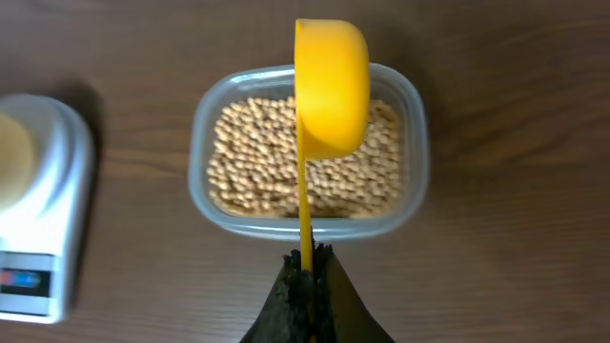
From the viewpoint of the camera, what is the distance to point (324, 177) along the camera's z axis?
0.23 metres

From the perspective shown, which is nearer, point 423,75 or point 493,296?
point 493,296

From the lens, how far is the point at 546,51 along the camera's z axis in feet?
0.87

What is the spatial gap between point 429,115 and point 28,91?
451mm

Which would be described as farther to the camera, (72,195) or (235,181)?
(72,195)

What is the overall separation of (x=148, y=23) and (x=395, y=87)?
304 mm

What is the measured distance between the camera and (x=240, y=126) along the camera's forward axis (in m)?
0.24

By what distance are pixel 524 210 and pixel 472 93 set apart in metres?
0.10

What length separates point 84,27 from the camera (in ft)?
1.22

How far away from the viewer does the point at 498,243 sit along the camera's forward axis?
0.24 m

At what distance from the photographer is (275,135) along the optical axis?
24.0cm

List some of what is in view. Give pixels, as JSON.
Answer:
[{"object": "scoop", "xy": [332, 90]}]

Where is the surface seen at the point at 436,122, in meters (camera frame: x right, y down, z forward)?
(0.116, -0.041, 0.268)

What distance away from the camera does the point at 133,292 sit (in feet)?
0.93

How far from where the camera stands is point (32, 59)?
376mm

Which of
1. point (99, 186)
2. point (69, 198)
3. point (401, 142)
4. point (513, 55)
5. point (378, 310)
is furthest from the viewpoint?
point (99, 186)

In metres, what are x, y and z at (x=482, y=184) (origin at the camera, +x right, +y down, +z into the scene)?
(0.147, 0.012, 0.250)

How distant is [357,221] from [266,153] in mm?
88
